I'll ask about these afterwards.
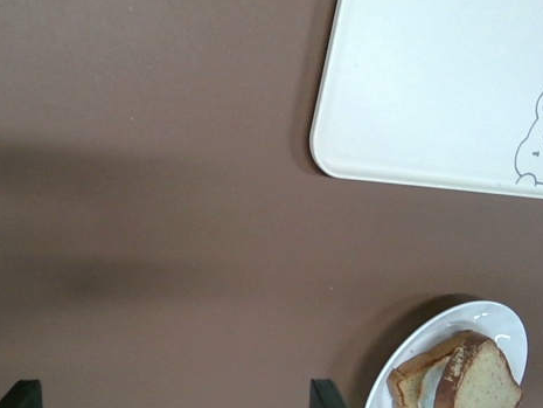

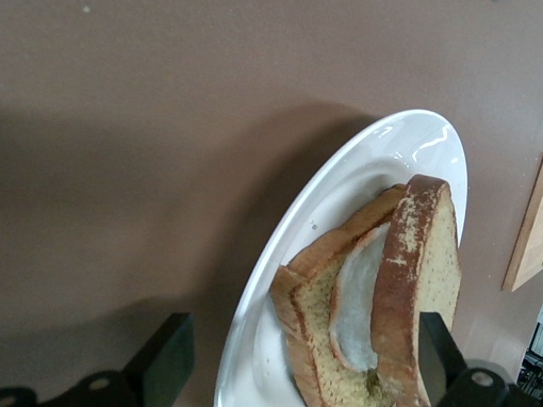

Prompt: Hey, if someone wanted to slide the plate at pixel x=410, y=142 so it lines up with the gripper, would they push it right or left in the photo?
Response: left

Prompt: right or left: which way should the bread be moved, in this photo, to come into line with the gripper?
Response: left

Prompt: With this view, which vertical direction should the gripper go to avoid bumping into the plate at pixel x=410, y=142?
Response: down

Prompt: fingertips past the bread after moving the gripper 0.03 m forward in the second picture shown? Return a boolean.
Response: true

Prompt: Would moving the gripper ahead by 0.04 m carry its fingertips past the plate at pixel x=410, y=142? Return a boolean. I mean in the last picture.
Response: false

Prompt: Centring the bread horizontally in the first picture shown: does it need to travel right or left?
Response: left

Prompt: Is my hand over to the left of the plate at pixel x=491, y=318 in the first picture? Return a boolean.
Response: true

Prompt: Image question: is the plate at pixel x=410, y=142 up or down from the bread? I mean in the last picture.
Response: up

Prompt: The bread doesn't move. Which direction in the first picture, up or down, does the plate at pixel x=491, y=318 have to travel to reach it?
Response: down

